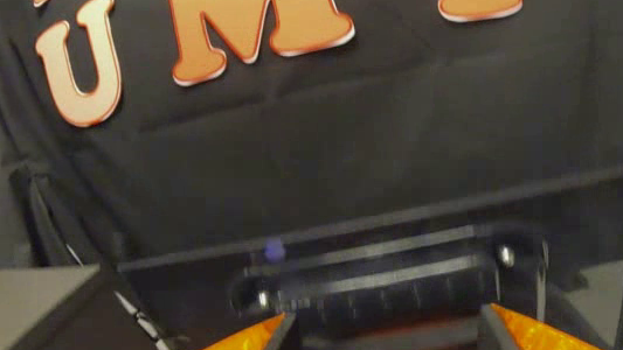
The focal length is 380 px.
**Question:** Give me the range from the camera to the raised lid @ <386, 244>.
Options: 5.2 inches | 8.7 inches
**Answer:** 8.7 inches

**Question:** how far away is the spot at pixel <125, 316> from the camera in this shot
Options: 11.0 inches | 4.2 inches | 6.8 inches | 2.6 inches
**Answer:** 11.0 inches

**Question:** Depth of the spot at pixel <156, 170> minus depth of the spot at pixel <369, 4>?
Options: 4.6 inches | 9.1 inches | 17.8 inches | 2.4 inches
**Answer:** 9.1 inches

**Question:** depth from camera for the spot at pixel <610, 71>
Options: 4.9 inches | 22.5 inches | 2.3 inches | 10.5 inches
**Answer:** 22.5 inches

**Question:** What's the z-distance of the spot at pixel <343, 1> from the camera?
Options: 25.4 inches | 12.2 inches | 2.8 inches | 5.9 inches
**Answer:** 25.4 inches

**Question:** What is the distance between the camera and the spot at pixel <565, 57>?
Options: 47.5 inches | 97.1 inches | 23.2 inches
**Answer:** 23.2 inches

